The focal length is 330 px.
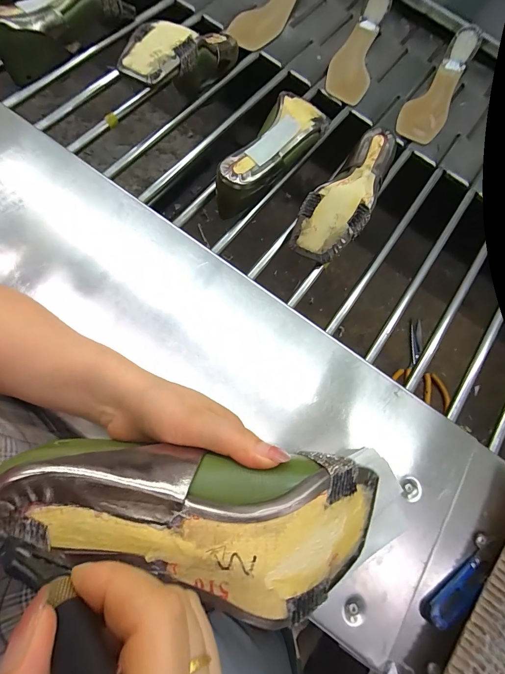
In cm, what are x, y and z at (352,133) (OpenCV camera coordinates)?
(18.4, -37.5, 60.7)

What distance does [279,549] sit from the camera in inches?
6.61

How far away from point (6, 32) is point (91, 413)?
56.2 centimetres

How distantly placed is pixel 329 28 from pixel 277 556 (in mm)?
832

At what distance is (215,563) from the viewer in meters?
0.165

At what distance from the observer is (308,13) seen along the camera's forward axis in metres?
0.621

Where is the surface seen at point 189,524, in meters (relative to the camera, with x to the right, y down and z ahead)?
(-0.033, 0.097, 0.170)

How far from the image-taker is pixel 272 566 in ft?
0.545

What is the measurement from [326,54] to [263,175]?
35.0 centimetres

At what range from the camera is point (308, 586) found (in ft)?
0.591

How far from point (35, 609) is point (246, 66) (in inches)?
28.87

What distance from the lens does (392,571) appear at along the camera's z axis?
32.2 cm

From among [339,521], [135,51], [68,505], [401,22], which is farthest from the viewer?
[401,22]

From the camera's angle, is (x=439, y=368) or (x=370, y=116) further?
(x=439, y=368)

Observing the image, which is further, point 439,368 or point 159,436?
point 439,368

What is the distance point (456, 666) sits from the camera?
0.921ft

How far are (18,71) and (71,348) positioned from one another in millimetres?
522

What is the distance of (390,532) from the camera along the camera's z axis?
30.5 cm

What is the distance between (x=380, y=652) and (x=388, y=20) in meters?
0.962

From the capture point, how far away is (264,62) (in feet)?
1.911

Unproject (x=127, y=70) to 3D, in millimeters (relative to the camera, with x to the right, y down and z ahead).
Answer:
(-167, -354, 437)

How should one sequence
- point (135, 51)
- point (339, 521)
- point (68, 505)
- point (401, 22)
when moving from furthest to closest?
point (401, 22) > point (135, 51) > point (339, 521) > point (68, 505)
